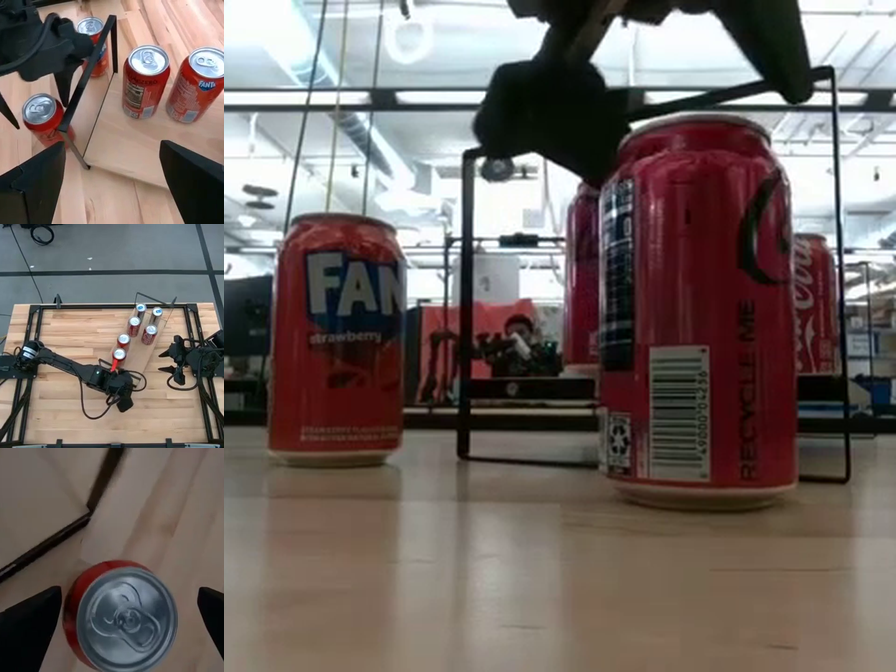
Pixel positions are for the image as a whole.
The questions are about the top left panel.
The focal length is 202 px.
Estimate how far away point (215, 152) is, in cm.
32.6
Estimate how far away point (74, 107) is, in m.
0.23
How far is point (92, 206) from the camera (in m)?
0.34
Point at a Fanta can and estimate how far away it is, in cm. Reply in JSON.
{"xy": [197, 84], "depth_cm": 27.4}
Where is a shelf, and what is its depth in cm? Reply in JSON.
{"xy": [116, 143], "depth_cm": 35.0}
